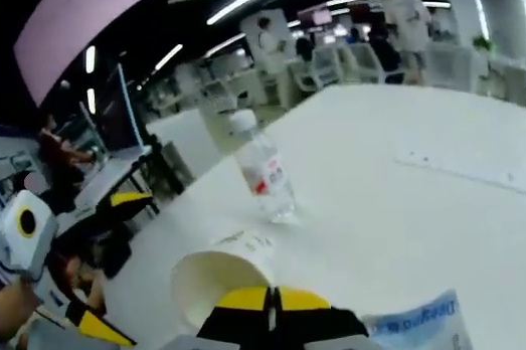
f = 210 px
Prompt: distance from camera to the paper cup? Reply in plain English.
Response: The depth is 4.7 in.

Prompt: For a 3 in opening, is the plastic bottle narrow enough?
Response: yes

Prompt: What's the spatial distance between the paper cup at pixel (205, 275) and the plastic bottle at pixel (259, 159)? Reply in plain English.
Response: About 7.0 in, straight-line.

